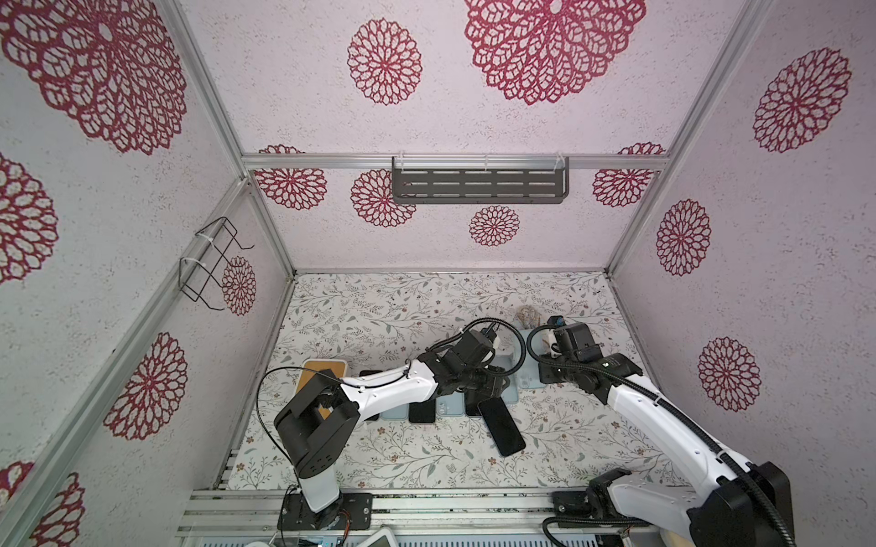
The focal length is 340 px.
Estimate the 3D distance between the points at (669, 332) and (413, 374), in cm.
84.1
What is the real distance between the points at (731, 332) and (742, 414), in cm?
18.3
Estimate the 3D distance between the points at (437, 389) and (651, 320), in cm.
82.7
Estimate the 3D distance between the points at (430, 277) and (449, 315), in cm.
18.0
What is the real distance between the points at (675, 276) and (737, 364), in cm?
29.2
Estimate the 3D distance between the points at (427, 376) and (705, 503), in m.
0.409
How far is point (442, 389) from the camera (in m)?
0.623
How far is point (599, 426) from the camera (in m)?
0.887
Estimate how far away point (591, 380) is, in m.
0.576
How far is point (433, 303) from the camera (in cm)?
114.8
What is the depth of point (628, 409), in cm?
53.3
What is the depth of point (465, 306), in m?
1.135
